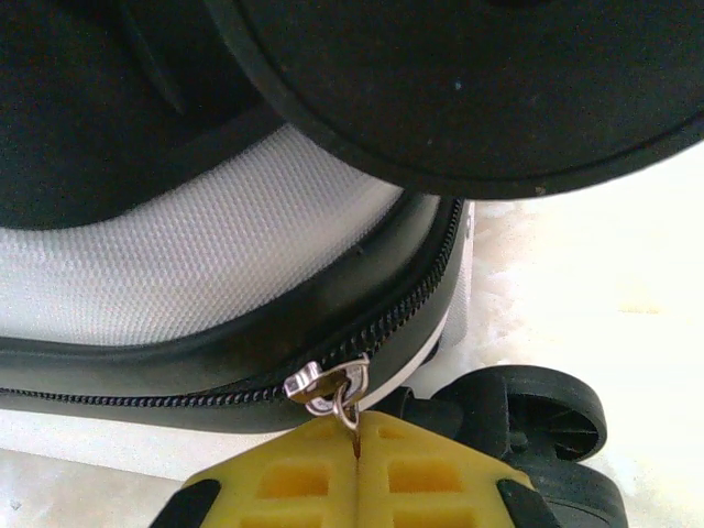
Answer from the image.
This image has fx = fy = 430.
Is the spot at (494, 370) or is the spot at (572, 358) the farther one from the camera? Answer in a sentence. Between the spot at (494, 370) and the spot at (572, 358), the more distant from the lens is the spot at (572, 358).
How far does the spot at (415, 483) lie from the point of view of this shot? Answer in a sentence. Seen from the camera, the spot at (415, 483) lies at a depth of 71mm.
Check: the spot at (315, 239) nearer than 50mm to camera? Answer yes or no. no
